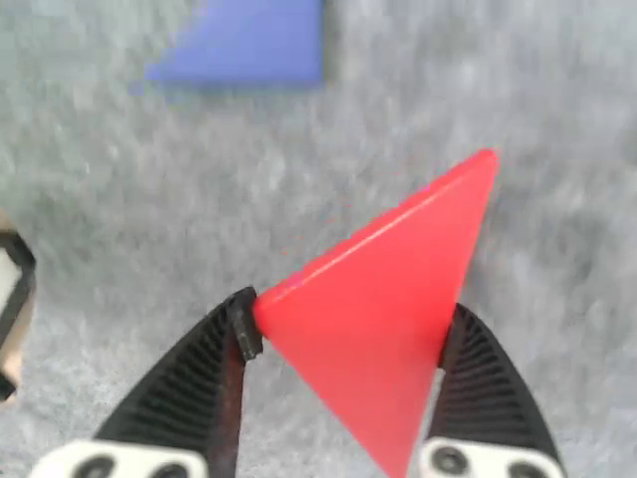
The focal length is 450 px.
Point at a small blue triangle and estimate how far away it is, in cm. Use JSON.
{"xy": [240, 42], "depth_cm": 12.4}
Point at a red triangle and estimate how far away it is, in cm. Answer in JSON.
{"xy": [359, 324], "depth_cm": 11.4}
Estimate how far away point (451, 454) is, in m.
0.076
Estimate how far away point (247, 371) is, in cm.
18.1
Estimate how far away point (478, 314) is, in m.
0.174
